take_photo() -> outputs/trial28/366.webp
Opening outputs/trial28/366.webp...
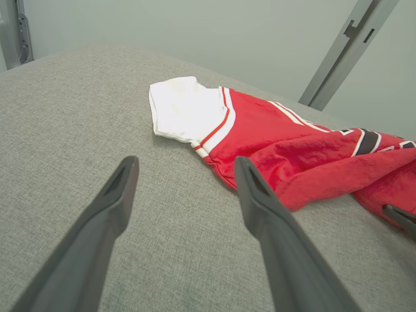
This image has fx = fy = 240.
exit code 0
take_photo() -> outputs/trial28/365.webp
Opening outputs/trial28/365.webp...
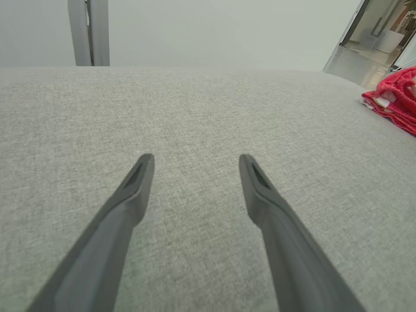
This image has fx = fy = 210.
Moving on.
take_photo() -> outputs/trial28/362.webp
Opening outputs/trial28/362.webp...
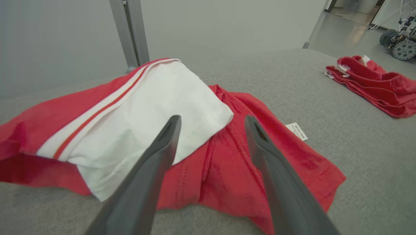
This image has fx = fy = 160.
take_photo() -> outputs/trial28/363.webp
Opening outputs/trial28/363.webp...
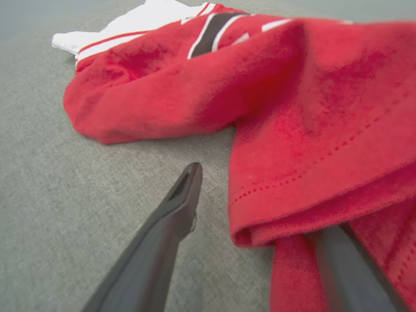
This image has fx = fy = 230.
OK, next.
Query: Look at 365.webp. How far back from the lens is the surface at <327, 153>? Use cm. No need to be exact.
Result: About 19 centimeters.
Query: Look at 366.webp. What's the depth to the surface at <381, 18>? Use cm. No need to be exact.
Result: About 59 centimeters.
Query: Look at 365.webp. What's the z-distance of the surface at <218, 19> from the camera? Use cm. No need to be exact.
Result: About 58 centimeters.
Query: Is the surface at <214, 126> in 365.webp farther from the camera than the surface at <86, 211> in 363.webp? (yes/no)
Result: Yes.
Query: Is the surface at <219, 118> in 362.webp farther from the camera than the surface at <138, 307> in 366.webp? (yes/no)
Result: No.
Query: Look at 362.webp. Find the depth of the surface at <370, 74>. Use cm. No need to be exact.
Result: About 29 centimeters.
